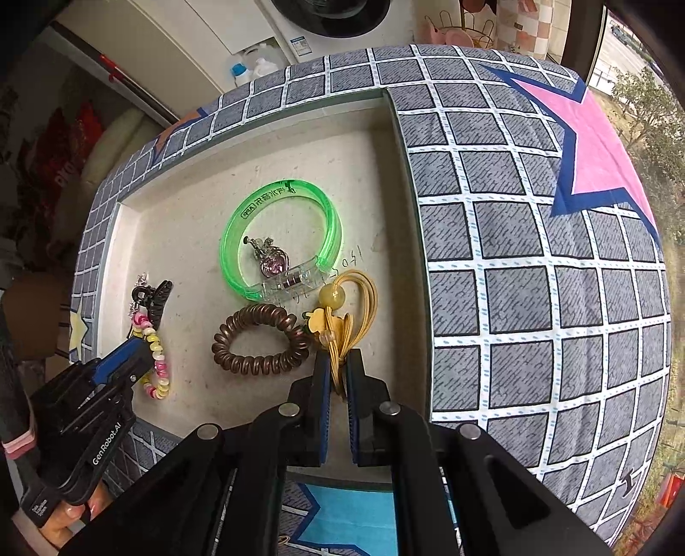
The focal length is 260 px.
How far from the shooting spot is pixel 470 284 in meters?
0.123

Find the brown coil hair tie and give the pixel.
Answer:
[261, 342]

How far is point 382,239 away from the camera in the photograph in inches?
5.42

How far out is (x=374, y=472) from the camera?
0.100 meters

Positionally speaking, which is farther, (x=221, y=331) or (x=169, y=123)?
(x=169, y=123)

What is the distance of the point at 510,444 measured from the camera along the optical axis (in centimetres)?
9.9

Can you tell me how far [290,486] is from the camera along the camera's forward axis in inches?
5.13

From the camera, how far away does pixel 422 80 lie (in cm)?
15.3

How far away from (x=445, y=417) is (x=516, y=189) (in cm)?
13.5

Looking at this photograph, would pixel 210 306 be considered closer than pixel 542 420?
No

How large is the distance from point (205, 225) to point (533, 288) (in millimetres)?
223

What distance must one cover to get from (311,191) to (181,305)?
12.7 centimetres

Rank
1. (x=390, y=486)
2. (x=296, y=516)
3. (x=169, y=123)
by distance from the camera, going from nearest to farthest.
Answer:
1. (x=390, y=486)
2. (x=296, y=516)
3. (x=169, y=123)

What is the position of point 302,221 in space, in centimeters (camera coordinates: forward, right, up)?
(15.5, -1.9, 4.3)

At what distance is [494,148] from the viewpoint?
12.8cm

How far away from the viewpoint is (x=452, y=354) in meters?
0.119

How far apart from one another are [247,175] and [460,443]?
0.205 m

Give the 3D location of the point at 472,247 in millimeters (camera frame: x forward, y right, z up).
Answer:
(126, 73, 24)

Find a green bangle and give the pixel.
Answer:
[278, 222]
